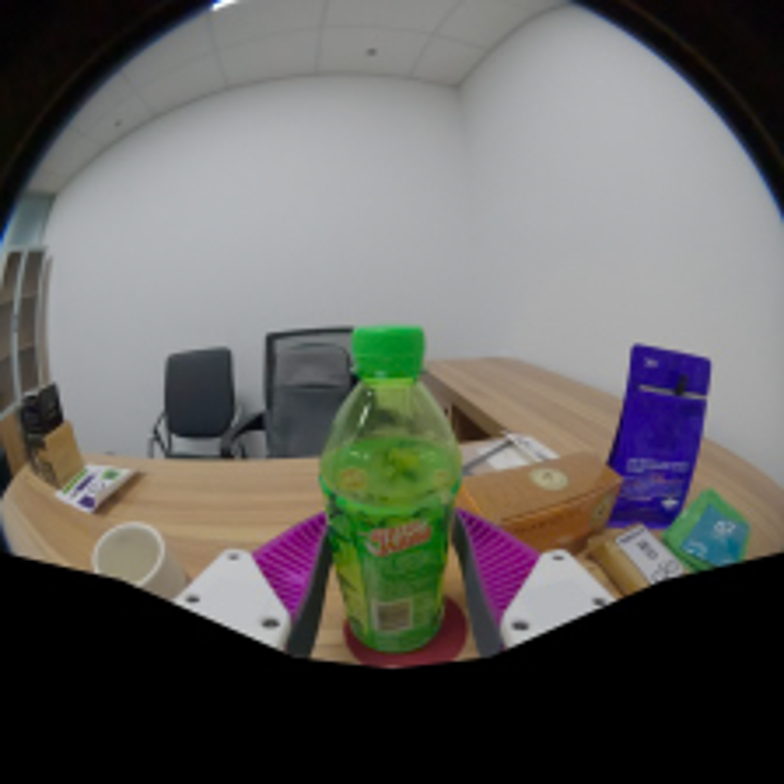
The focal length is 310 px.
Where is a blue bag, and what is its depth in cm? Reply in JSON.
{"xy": [649, 463], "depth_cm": 22.1}
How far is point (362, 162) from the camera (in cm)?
126.5
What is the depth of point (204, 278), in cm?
125.1
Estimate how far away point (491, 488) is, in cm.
22.4
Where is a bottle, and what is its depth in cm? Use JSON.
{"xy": [390, 460], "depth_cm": 10.4}
